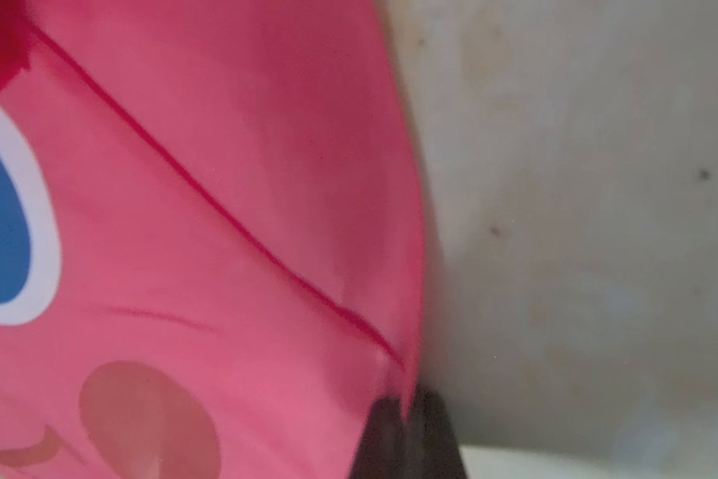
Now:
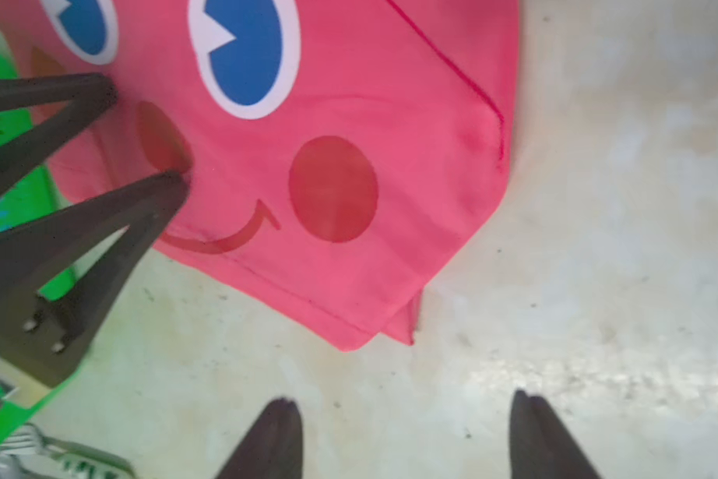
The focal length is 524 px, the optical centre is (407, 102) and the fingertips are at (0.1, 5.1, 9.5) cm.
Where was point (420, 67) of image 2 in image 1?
[259, 290]
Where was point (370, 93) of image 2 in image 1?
[185, 316]
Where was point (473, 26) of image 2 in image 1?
[346, 237]
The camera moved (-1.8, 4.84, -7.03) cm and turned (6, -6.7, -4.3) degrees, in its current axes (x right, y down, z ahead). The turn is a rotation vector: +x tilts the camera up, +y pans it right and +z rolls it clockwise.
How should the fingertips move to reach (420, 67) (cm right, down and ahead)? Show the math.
Same point in image 1: (259, 290)
Lens distortion: small
Corrected for the turn = (259, 290) rotated by (-6, 6.7, 4.3) degrees = (303, 339)
Shift in y = 339 - 67 = 272 px
Pixels from centre = 339 - 102 = 237 px
Depth = (focal length * move down - pixels from centre * move ahead) / shift = (524 * 4.84 - 237 * (-7.03)) / 272 = (2536.16 - (-1666.11)) / 272 = 4202.27 / 272 = 15.4 cm
Right of the camera = (x - centre x) * depth / focal length = (420 - 407) * 15.4 / 524 = 0.4 cm
Down from the camera = (y - centre y) * depth / focal length = (67 - 102) * 15.4 / 524 = -1.0 cm
Offset = (right, down, depth) - fingertips = (0.4, -1.0, 15.4) - (0.1, 5.1, 9.5) = (0.3, -6.1, 5.9) cm
Is that point where the fingertips would close? no
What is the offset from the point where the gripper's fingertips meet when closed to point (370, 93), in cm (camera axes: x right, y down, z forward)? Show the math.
Same point in image 1: (185, 316)
Lens distortion: small
Corrected for the turn = (185, 316) rotated by (-6, 6.7, 4.3) degrees = (228, 356)
Shift in y = 356 - 93 = 263 px
Pixels from centre = 356 - 102 = 254 px
Depth = (focal length * move down - pixels from centre * move ahead) / shift = (524 * 4.84 - 254 * (-7.03)) / 263 = (2536.16 - (-1785.62)) / 263 = 4321.78 / 263 = 16.4 cm
Right of the camera = (x - centre x) * depth / focal length = (370 - 407) * 16.4 / 524 = -1.2 cm
Down from the camera = (y - centre y) * depth / focal length = (93 - 102) * 16.4 / 524 = -0.3 cm
Offset = (right, down, depth) - fingertips = (-1.2, -0.3, 16.4) - (0.1, 5.1, 9.5) = (-1.3, -5.4, 6.9) cm
Is that point where the fingertips would close? no
